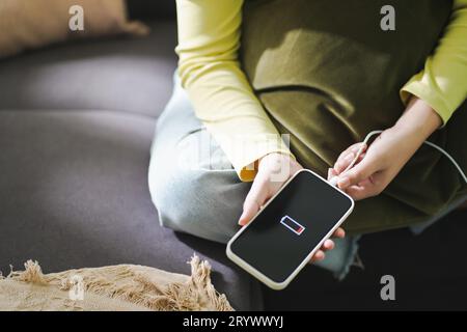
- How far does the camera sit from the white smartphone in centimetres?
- 87.9 cm
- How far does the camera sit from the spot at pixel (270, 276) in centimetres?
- 85.1 cm
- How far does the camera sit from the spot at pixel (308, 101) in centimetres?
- 95.3 cm
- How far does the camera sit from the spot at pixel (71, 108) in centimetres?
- 119.6 cm
